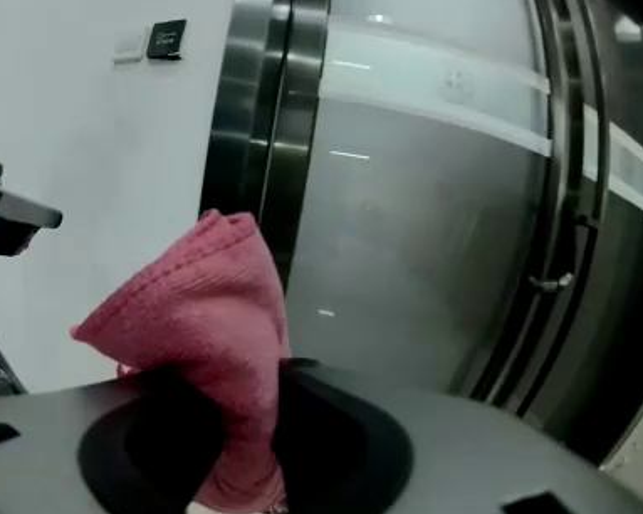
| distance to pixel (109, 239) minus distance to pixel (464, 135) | -19.6 cm |
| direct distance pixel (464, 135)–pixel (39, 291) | 128.1 cm |
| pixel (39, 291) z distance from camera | 44.7 cm |
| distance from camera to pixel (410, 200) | 65.3 cm |
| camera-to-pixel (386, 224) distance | 66.1 cm |
